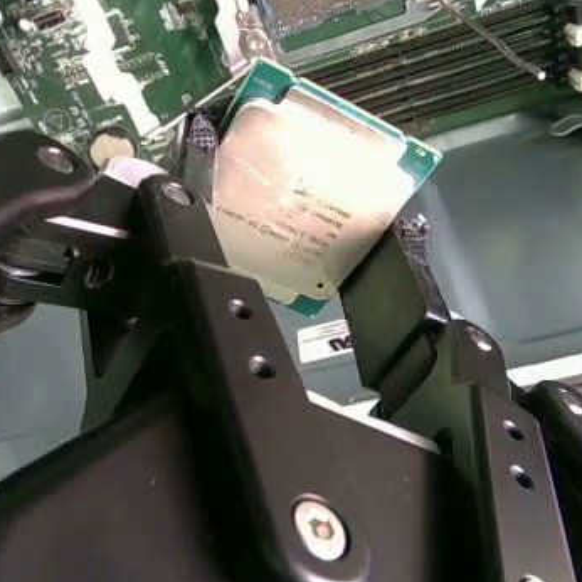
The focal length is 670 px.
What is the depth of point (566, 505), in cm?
10.5
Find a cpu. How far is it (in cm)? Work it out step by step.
Pixel: (312, 192)
Edge pixels: (216, 148), (380, 238)
Size in pixels = sqrt((380 - 216)^2 + (238 - 148)^2) = 187 px
Physical size: about 4.3 cm
Depth = focal length * physical size / size in pixels = 670 * 4.3 / 187 = 15.4 cm
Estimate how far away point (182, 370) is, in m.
0.084
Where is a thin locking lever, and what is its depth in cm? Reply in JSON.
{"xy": [500, 46], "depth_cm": 27.0}
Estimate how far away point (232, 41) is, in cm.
26.8
